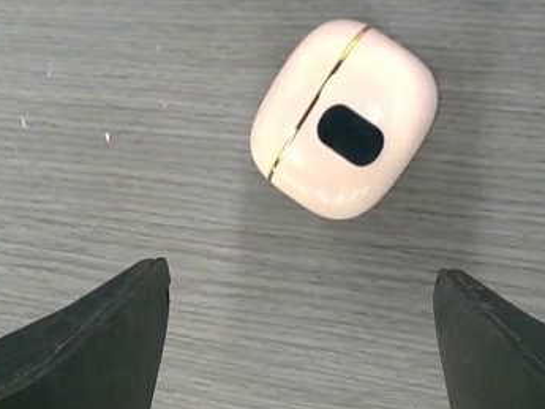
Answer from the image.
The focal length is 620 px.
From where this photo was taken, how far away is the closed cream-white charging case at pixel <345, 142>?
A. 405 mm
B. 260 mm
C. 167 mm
C
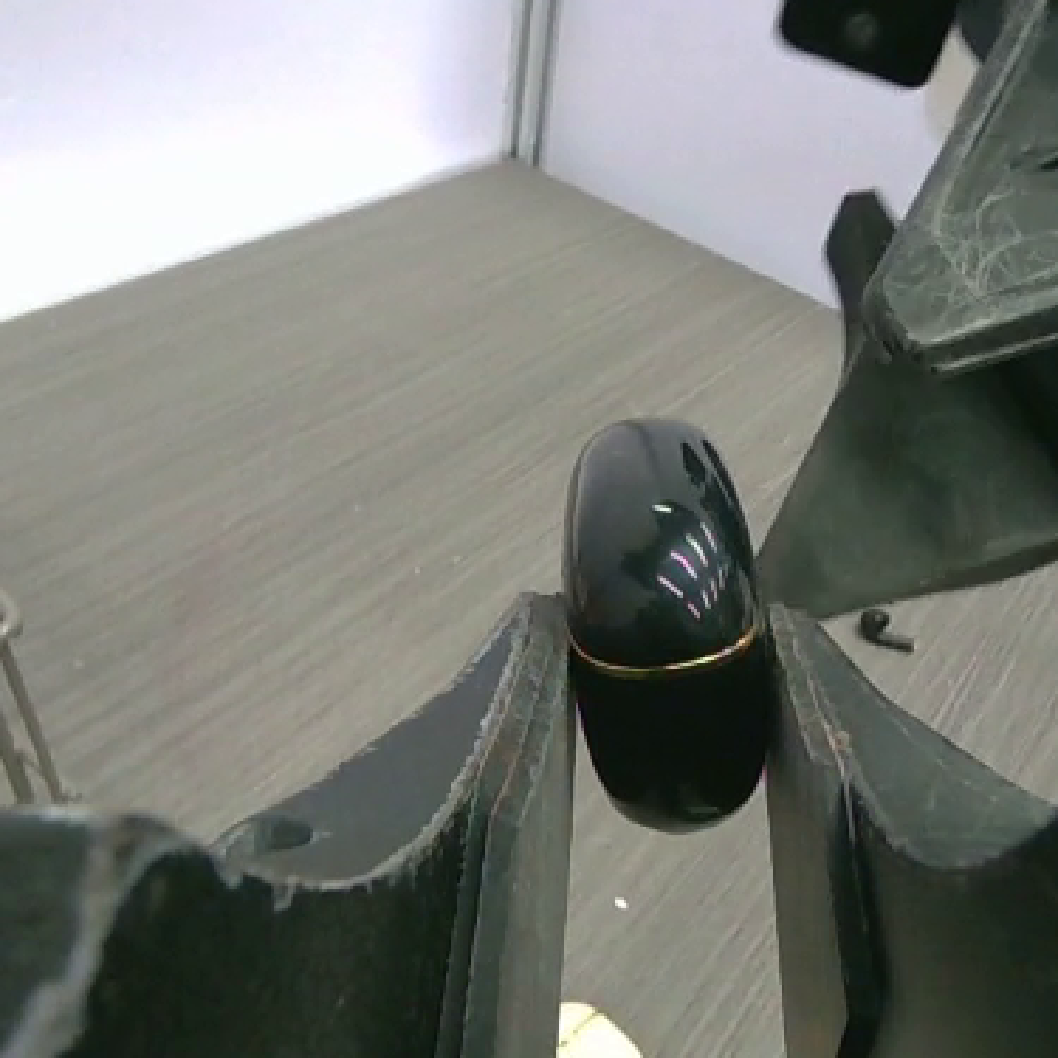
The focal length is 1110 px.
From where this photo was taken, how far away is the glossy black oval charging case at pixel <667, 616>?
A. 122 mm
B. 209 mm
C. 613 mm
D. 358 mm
A
